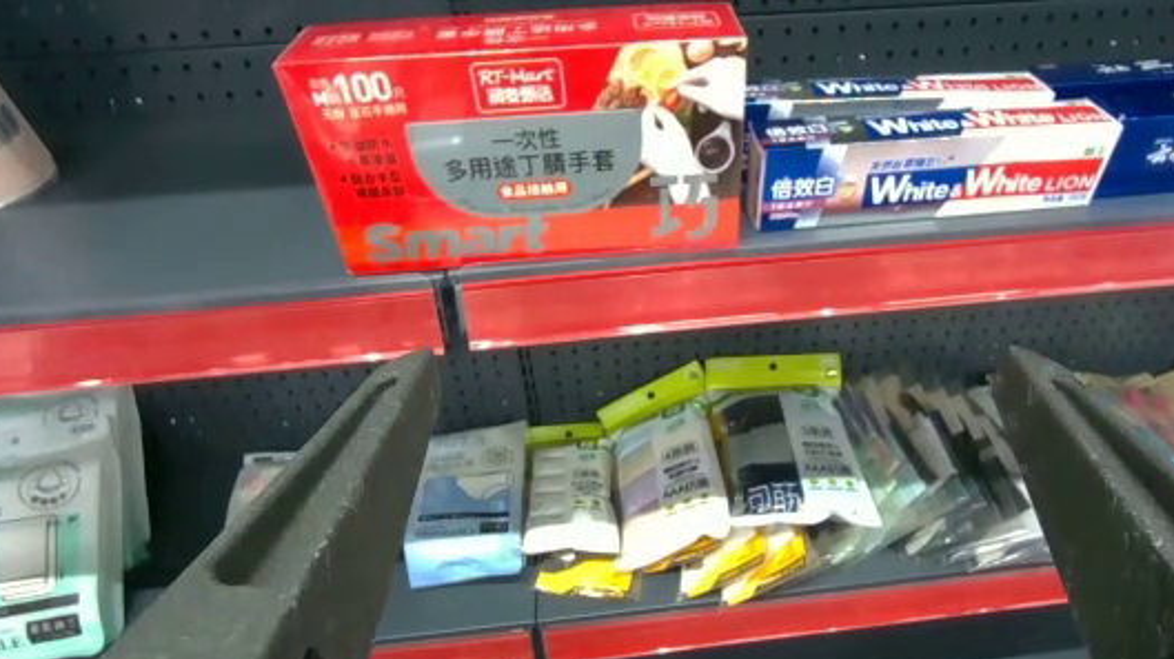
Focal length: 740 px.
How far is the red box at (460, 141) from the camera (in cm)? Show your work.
Physical size ≈ 22.6 cm
Edge pixels: (306, 153), (740, 121)
Size in the image = √((740 - 306)² + (153 - 121)²) = 435 px
Depth = focal length · physical size / size in the image = 740 · 22.6 / 435 = 38.4 cm
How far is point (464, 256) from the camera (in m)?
0.425
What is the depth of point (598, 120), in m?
0.380
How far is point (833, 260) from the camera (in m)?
0.432
